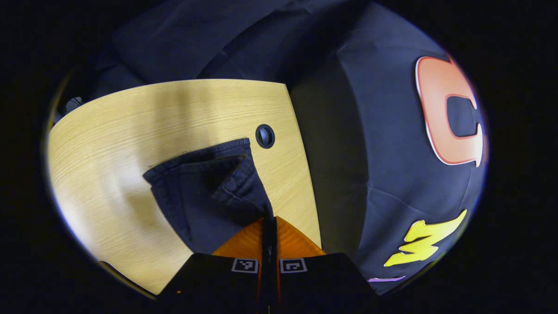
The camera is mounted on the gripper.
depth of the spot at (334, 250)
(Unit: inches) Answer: 18.4 in.
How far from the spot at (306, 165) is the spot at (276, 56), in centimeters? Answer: 39.1 cm.
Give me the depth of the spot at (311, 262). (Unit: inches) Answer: 2.3 in.
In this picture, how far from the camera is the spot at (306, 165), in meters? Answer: 0.422 m.
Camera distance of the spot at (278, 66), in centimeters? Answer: 36.3 cm.
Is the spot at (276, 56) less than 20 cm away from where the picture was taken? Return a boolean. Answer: False
